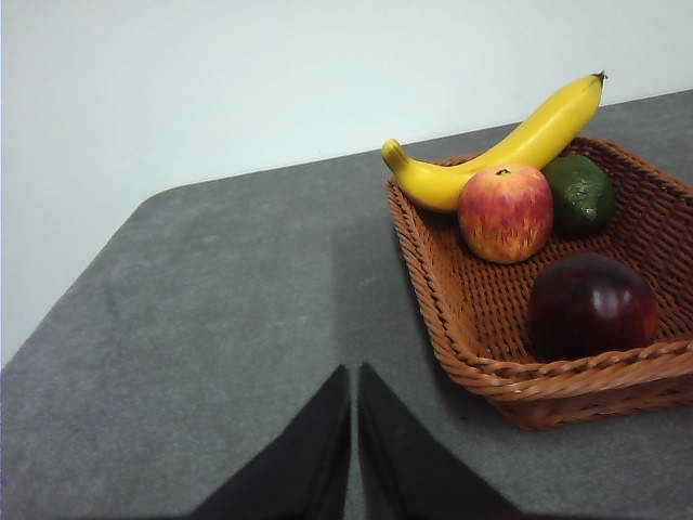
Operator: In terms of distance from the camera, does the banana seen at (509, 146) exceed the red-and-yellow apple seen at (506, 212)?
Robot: Yes
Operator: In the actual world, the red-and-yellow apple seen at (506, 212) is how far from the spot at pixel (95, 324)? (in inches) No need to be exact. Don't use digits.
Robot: Fourteen inches
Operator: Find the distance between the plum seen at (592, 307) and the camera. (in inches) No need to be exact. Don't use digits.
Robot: Ten inches
